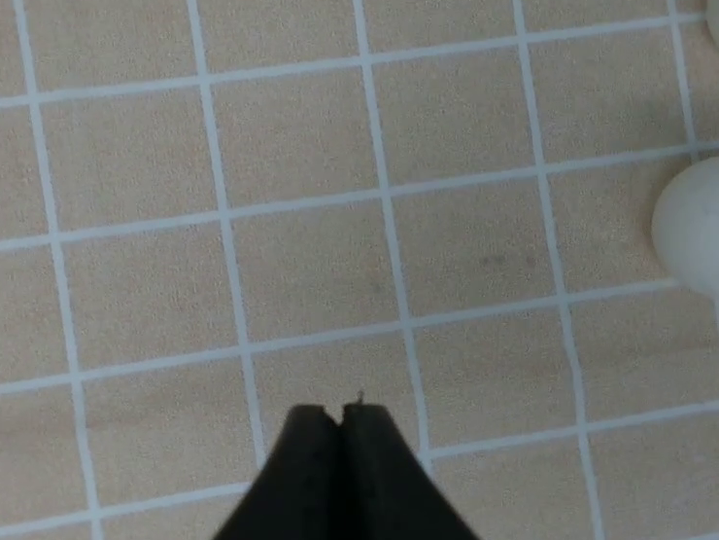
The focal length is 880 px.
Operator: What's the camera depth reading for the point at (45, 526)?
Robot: 24.0 centimetres
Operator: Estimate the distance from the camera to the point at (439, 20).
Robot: 25.9 centimetres
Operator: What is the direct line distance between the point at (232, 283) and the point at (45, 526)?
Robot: 8.4 centimetres
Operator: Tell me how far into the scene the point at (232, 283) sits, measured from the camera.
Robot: 24.9 centimetres
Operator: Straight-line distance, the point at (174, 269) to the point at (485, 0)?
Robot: 12.1 centimetres
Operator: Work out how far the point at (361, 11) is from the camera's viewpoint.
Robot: 25.5 centimetres
